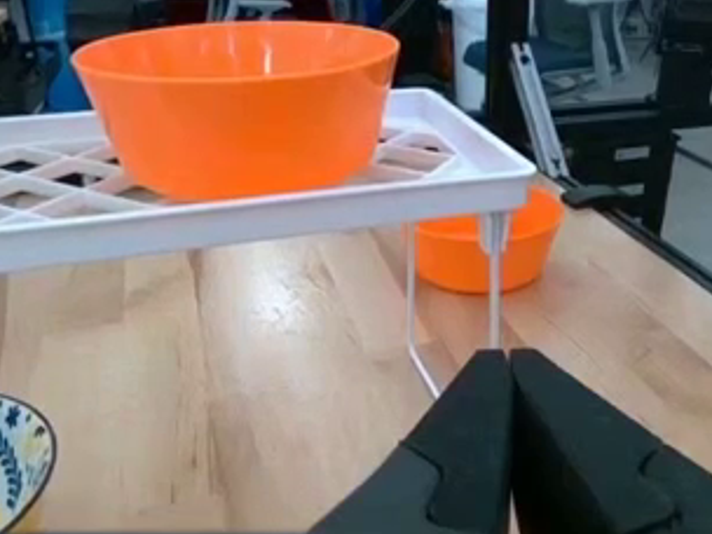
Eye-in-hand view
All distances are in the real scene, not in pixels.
the spot at (368, 298) to the spot at (218, 312) straight line: 9.6 cm.
camera proximity the spot at (3, 329) vs the spot at (481, 382): The spot at (481, 382).
the spot at (420, 378) depth from viewpoint: 42.2 cm.
straight-line distance the spot at (3, 329) to the spot at (69, 10): 29.9 cm.
